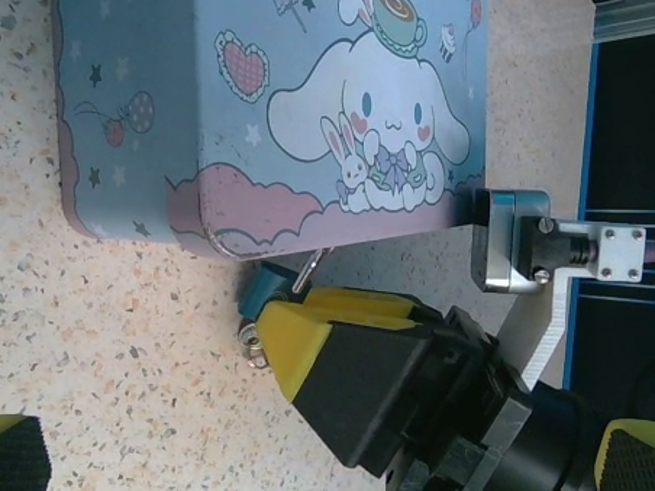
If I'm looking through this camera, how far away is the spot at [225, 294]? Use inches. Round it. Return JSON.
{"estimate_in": 10}
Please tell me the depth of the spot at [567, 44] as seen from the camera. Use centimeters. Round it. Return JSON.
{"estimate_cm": 62}
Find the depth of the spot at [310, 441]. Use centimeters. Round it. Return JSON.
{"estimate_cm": 29}
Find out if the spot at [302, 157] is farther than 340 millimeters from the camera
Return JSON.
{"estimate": false}
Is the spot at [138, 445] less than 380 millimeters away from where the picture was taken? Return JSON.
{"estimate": true}
